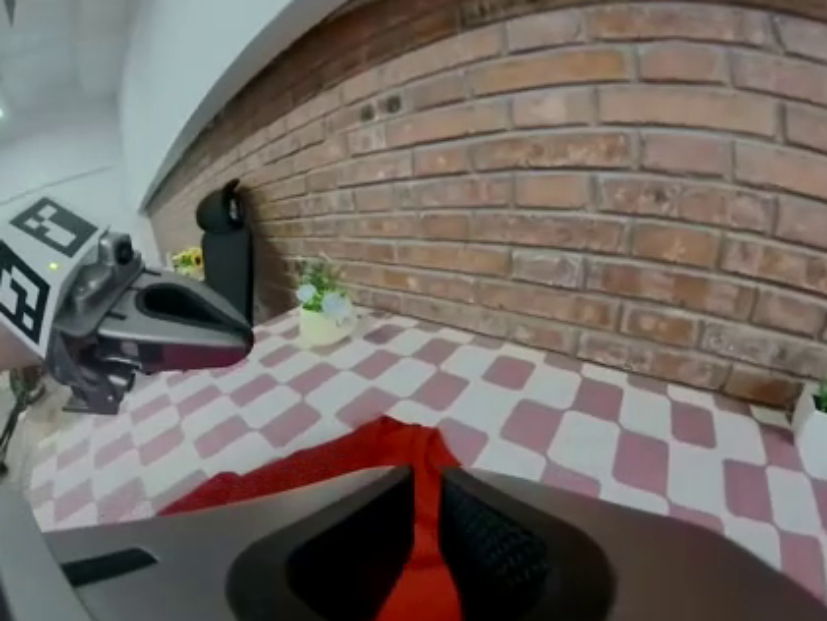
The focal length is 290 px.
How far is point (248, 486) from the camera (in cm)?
28.0
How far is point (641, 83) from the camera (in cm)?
25.9
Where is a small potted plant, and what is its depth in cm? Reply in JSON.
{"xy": [330, 329], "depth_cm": 57.9}
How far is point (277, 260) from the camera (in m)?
0.95
